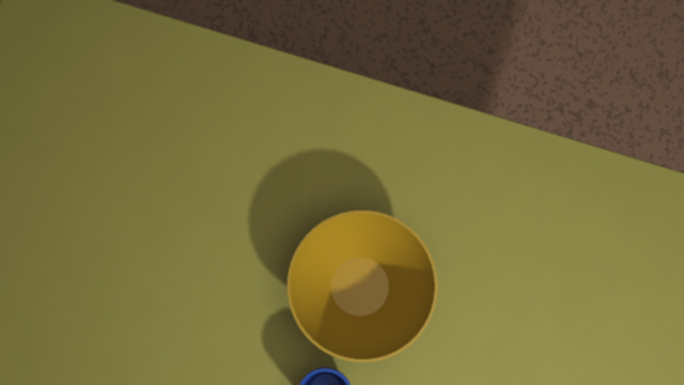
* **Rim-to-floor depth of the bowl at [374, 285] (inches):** 2.9 inches
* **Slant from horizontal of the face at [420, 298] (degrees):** 60 deg
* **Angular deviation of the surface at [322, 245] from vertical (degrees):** 31 deg
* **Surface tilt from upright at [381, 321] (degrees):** 35 deg
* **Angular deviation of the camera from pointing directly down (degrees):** 10 deg
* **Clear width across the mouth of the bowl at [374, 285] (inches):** 6.2 inches
